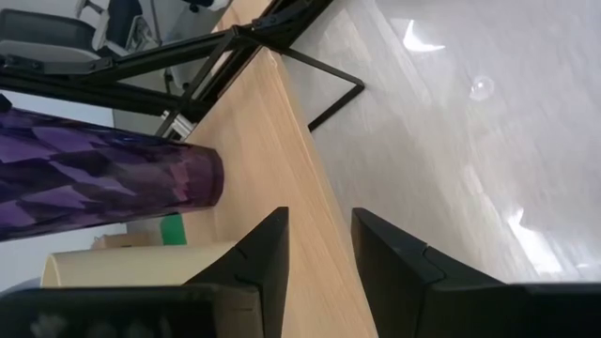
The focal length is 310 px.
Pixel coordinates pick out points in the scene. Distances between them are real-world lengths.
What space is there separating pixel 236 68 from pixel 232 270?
479 mm

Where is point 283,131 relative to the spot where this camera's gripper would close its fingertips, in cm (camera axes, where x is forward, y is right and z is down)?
(12.4, -2.4, -4.7)

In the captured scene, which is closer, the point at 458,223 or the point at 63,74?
the point at 458,223

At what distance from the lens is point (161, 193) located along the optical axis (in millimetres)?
235

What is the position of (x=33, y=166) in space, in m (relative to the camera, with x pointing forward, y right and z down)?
(0.178, -0.158, -0.001)

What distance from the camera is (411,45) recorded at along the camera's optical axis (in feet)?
1.061

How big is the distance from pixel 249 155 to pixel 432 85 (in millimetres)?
196

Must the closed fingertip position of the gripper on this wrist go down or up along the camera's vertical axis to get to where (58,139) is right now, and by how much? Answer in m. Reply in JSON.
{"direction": "up", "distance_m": 0.037}

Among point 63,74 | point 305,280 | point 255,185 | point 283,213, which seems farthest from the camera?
point 63,74

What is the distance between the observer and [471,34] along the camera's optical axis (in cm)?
28.3

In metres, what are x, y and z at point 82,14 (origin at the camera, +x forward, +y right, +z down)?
(2.259, -1.630, -1.155)

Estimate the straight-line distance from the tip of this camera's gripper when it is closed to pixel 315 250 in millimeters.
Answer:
106

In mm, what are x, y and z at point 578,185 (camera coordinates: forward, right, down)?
(228, 210, 12)

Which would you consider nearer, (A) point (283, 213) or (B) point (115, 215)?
(A) point (283, 213)

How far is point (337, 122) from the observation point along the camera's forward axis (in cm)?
39.0

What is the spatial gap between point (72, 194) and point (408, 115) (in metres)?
0.300

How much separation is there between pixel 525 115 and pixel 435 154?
79 mm

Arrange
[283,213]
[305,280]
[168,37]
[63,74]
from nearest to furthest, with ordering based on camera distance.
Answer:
1. [283,213]
2. [305,280]
3. [63,74]
4. [168,37]

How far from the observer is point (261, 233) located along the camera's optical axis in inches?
3.21

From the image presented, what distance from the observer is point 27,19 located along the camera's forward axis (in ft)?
6.310

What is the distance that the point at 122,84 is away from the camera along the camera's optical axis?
43.0 centimetres

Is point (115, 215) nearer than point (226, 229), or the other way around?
point (115, 215)

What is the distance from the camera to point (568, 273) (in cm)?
23.0

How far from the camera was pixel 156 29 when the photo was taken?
2320 millimetres

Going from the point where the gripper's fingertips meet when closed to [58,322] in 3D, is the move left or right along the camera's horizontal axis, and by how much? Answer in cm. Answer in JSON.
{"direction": "left", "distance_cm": 3.9}

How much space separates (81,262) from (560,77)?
36.0 centimetres

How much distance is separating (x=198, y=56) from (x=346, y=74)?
8.16 inches
